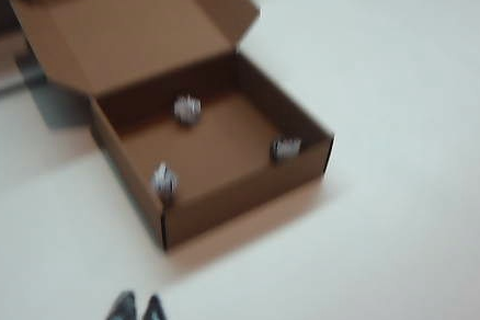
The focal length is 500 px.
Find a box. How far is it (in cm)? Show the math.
Pixel: (134, 23)
Edge pixels: (92, 117), (251, 22)
Size in the image = sqrt((251 - 92)^2 + (117 - 22)^2) = 185 px
Actual size ≈ 23.6 cm
Depth = focal length * actual size / size in the image = 500 * 23.6 / 185 = 63.8 cm
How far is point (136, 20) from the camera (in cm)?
66.3
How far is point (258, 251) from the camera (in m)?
0.494
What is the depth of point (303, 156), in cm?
50.7
